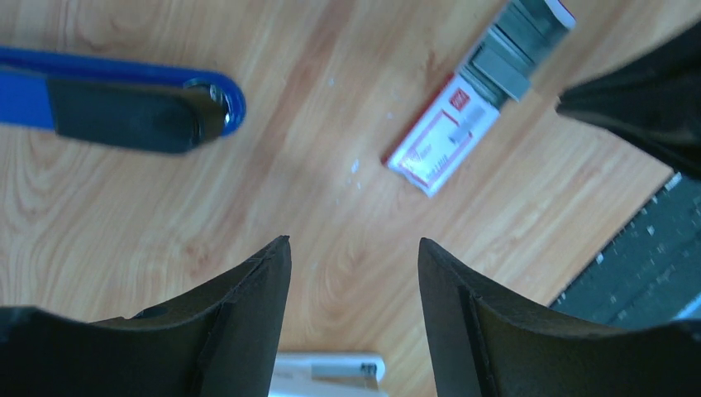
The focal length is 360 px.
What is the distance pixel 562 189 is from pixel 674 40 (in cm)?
13.7

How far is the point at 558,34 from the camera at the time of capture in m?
0.204

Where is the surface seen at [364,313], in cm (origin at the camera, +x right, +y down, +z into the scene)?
(0.6, 8.9, 28.4)

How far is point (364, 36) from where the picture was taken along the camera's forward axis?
20.0 cm

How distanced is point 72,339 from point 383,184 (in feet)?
0.686

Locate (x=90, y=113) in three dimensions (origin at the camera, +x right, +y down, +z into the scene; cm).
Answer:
(-11.1, -3.7, 14.8)

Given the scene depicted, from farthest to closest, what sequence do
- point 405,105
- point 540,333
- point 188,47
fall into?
point 405,105 > point 188,47 > point 540,333

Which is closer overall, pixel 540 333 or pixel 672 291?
pixel 540 333

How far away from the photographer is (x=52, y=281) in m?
0.238

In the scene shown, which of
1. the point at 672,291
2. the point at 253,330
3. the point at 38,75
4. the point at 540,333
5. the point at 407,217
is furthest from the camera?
the point at 672,291

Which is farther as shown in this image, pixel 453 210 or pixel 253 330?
pixel 453 210

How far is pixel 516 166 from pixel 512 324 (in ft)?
0.670

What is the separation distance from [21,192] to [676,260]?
479mm

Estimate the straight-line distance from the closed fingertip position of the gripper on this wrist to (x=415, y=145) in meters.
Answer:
0.094

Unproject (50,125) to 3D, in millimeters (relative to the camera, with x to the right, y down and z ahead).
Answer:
(-133, -33, 153)

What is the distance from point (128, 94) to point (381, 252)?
181 millimetres

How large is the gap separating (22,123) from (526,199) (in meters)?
0.291

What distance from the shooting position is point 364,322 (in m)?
0.287

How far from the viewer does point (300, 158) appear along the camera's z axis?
225 millimetres

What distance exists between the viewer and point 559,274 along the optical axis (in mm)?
292

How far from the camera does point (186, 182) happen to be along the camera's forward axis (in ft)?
0.728

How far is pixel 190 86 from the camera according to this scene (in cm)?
19.0

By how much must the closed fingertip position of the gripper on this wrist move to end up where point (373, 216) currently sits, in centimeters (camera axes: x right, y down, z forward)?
(1.3, -0.8, 9.9)

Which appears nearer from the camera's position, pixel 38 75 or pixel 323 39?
pixel 38 75

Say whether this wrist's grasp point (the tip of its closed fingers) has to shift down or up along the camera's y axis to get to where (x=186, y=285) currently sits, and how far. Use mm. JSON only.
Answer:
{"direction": "down", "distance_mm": 42}

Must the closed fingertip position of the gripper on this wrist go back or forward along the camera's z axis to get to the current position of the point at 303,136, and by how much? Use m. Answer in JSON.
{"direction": "forward", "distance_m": 0.070}

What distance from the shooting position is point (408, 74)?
0.695 feet
